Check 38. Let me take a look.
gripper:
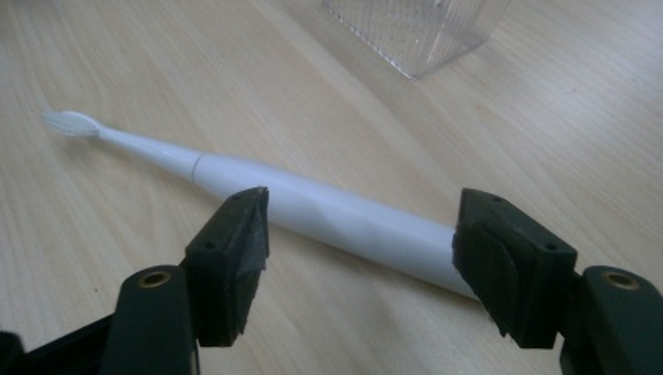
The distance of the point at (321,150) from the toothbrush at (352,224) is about five centimetres.
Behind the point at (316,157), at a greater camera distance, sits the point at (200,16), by five centimetres.
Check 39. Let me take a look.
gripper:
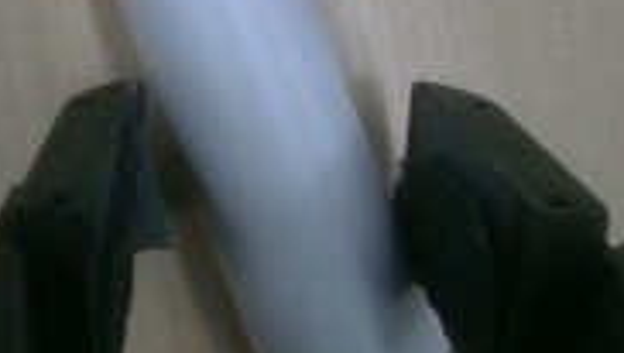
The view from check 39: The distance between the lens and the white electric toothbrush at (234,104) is eight centimetres.
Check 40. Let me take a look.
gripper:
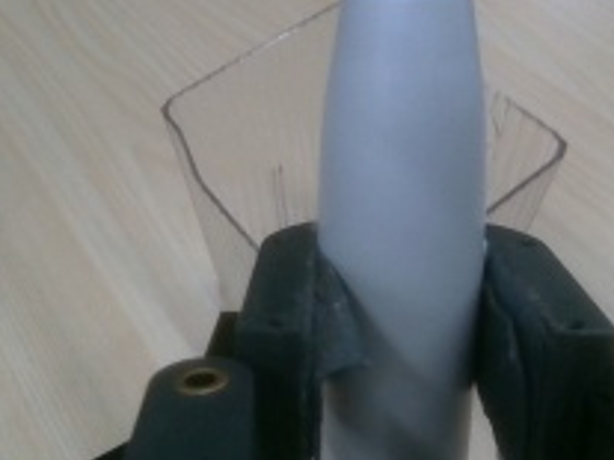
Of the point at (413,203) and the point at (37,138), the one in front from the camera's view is the point at (413,203).
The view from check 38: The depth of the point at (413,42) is twenty centimetres.
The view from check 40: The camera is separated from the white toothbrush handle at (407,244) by eight centimetres.
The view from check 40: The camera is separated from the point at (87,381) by twenty-eight centimetres.
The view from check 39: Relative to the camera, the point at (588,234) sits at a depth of seven centimetres.
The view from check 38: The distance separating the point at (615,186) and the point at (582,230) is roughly four centimetres.
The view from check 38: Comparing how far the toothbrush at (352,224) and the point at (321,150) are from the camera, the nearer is the toothbrush at (352,224).
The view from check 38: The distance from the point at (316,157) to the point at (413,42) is nine centimetres.
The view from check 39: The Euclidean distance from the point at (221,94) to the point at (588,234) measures four centimetres.
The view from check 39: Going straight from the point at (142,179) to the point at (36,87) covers three centimetres.
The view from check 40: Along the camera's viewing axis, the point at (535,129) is twenty centimetres out.
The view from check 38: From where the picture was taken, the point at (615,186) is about nineteen centimetres away.
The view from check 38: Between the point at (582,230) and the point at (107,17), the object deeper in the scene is the point at (107,17).
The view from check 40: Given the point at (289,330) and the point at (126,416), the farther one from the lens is the point at (126,416).
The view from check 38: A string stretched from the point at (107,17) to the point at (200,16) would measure six centimetres.
